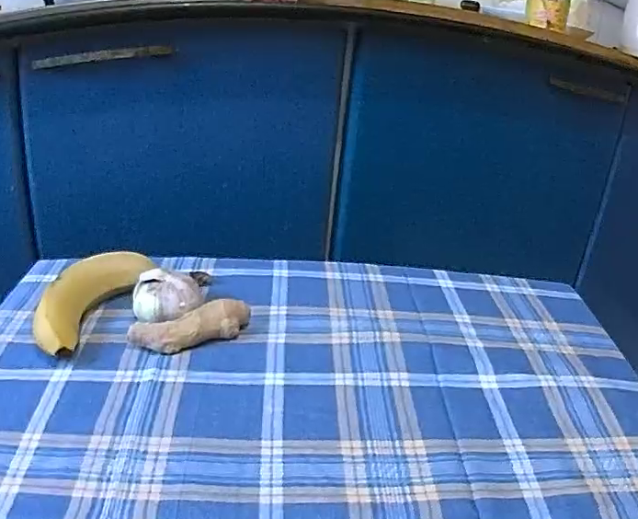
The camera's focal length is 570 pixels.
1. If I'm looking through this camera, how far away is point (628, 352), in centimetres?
I'd say 109.5 centimetres.
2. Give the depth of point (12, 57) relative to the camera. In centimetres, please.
Its depth is about 54.0 centimetres.
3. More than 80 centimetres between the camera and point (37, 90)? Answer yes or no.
no
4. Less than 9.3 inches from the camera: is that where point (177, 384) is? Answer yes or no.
no
